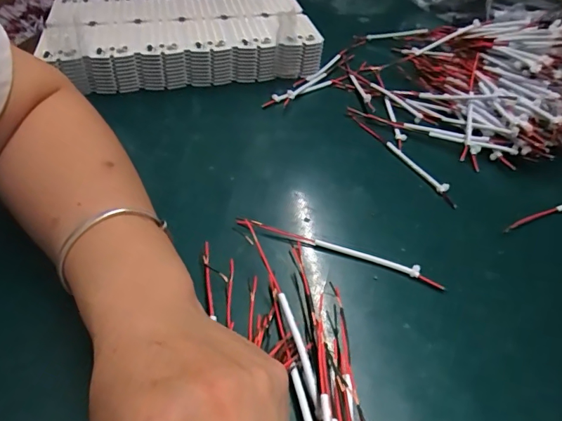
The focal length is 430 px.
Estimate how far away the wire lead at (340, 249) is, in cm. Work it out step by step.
Edge pixels: (235, 219), (444, 287)
True span ≈ 15.7 cm
Span in pixels = √((444 − 235)² + (287 − 219)²) = 220 px
Depth = focal length × true span ÷ span in pixels = 430 × 15.7 ÷ 220 = 30.7 cm
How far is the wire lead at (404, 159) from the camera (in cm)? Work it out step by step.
Edge pixels: (351, 113), (456, 206)
True span ≈ 12.9 cm
Span in pixels = √((456 − 351)² + (206 − 113)²) = 140 px
Depth = focal length × true span ÷ span in pixels = 430 × 12.9 ÷ 140 = 39.6 cm
